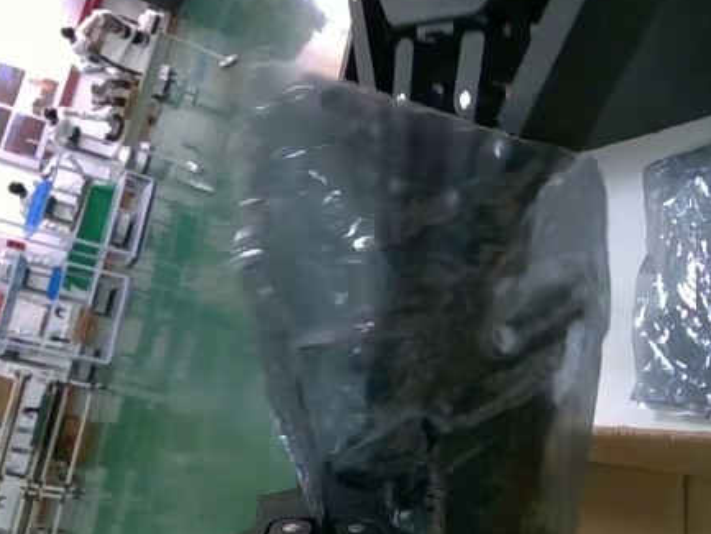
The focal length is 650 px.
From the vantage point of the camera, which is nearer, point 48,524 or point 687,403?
point 687,403

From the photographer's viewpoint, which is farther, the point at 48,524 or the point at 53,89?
the point at 53,89

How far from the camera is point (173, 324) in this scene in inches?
177.60

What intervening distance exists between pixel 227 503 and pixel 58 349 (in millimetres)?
3526

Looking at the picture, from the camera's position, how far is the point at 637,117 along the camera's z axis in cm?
47.9

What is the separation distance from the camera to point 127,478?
175.11 inches

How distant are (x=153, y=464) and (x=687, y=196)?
4097 mm

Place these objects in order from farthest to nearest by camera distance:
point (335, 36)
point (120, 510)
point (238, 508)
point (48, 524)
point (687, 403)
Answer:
point (48, 524) > point (120, 510) > point (335, 36) > point (238, 508) > point (687, 403)

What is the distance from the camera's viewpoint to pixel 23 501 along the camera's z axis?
5.386 m

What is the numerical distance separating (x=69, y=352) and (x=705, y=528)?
6.056 m

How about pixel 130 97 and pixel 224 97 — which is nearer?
pixel 130 97

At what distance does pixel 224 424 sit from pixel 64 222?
3648mm

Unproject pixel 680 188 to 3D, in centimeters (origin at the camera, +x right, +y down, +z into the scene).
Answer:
(21.7, -5.3, 45.1)

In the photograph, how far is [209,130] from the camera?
16.612 feet

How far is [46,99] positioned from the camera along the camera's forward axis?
6.485m

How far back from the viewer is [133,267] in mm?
6069

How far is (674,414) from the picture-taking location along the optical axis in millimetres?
420

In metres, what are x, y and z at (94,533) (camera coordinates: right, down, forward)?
(-1.977, 2.020, 4.745)

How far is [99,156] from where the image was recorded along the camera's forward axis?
6.193 meters

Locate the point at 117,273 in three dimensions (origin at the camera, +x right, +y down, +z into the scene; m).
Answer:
(-2.249, 0.064, 5.909)

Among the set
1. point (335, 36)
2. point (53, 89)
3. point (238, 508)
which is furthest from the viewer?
point (53, 89)

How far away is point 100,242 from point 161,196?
28.16 inches

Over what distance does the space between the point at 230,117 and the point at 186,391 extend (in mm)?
2005
